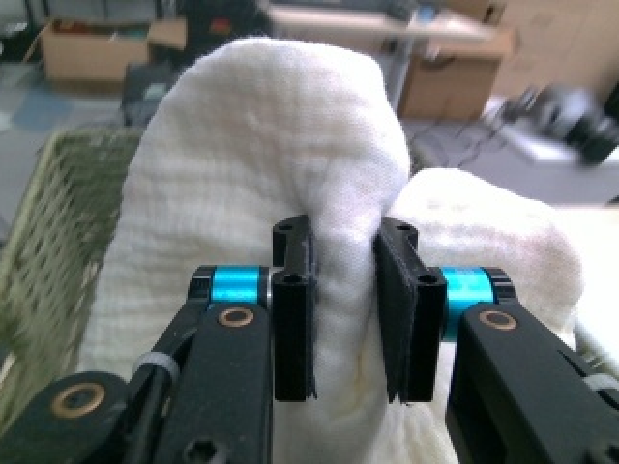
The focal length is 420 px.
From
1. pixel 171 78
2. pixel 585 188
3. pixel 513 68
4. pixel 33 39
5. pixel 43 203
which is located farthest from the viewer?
pixel 513 68

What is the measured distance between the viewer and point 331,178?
11.5 cm

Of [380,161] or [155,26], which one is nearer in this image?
[380,161]

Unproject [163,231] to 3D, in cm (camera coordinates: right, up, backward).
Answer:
(-5.0, 0.0, -14.2)

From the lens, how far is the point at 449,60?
2.254 meters

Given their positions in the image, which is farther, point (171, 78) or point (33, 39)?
point (33, 39)

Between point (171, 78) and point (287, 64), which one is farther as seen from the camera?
point (171, 78)

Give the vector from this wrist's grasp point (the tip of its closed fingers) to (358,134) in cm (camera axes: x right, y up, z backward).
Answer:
(0.6, 3.4, 0.0)

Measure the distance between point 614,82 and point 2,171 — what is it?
366.0cm

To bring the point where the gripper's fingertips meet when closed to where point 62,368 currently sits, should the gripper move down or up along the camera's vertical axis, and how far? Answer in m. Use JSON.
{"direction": "down", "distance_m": 0.079}

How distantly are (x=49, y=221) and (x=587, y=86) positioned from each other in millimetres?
3520

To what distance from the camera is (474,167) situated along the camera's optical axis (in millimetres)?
2061

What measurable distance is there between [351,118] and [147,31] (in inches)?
99.99

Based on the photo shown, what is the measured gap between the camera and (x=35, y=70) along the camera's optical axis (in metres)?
2.382

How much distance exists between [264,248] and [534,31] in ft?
10.183

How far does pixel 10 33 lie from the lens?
2309 mm

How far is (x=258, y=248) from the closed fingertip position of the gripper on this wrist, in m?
0.031

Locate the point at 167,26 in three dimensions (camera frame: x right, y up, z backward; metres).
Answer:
(-0.811, 1.175, -2.362)

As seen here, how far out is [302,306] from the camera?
0.079 meters

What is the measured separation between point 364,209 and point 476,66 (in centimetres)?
254.1

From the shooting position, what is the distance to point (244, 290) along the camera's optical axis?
0.265 feet

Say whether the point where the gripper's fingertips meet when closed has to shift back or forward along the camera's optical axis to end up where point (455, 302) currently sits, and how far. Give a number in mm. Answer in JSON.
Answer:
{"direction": "back", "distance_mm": 35}

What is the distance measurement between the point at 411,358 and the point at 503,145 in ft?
8.226

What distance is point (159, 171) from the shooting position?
14.5cm

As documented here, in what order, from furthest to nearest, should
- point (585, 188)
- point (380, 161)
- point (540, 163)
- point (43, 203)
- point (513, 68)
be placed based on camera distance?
point (513, 68), point (540, 163), point (585, 188), point (43, 203), point (380, 161)

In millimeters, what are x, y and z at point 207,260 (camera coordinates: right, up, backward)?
(-34, -9, -138)

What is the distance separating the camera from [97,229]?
0.315 metres
